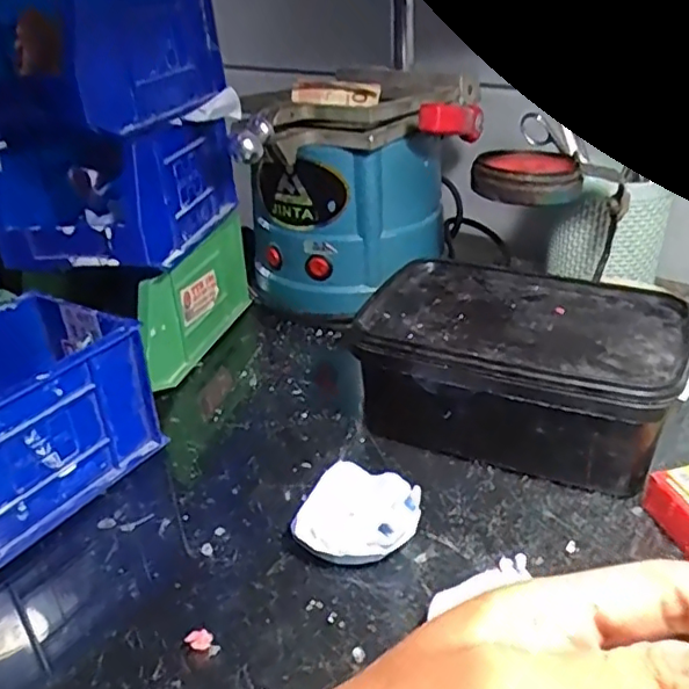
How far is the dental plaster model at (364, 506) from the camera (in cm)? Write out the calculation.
Endpoints: (292, 519), (420, 519)
Actual size ≈ 6.6 cm
Size in pixels = 420 − 292 = 128 px
Focal length ≈ 660 px
Depth = focal length × actual size / size in pixels = 660 × 6.6 / 128 = 34.0 cm
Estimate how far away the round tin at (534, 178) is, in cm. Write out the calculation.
Endpoints: (471, 178), (584, 178)
Actual size ≈ 7.9 cm
Size in pixels = 584 − 471 = 113 px
Depth = focal length × actual size / size in pixels = 660 × 7.9 / 113 = 46.1 cm
